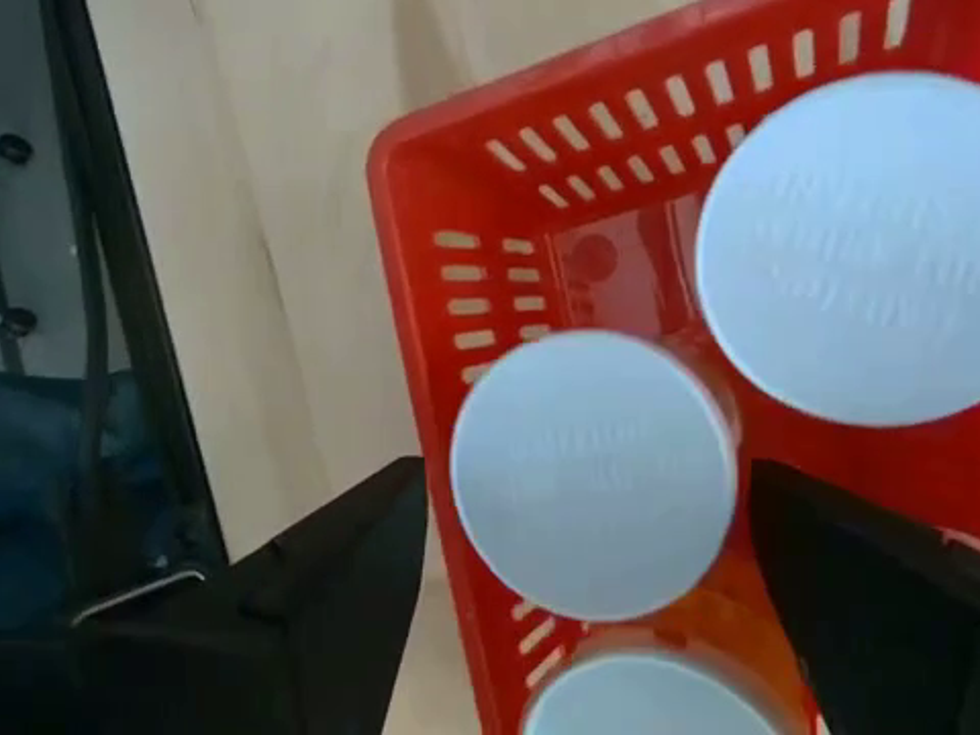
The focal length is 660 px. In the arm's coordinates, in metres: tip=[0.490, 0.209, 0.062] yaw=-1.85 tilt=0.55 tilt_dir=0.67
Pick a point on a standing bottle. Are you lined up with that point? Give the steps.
Standing bottle: pixel (595, 474)
Spot straight below the gripper: (597, 482)
Gap right in the image ≈ 0.008 m
Gap up in the image ≈ 0.006 m
Image right, in the arm's axes = (cos(yaw), sin(yaw)) = (cos(-1.85), sin(-1.85)) = (-0.276, -0.961)
Image up, in the arm's axes = (-sin(yaw), cos(yaw)) = (0.961, -0.276)
Move = gap right · image right + gap up · image up = 0.008 · (-0.276, -0.961) + 0.006 · (0.961, -0.276) = (0.004, -0.009) m
Target = tip + move = (0.490, 0.209) + (0.004, -0.009) = (0.494, 0.200) m
Distance to move = √(0.004² + (-0.009)²) = 0.010 m
Lined up (within 0.02 m)? 0.010 < 0.02, so yes
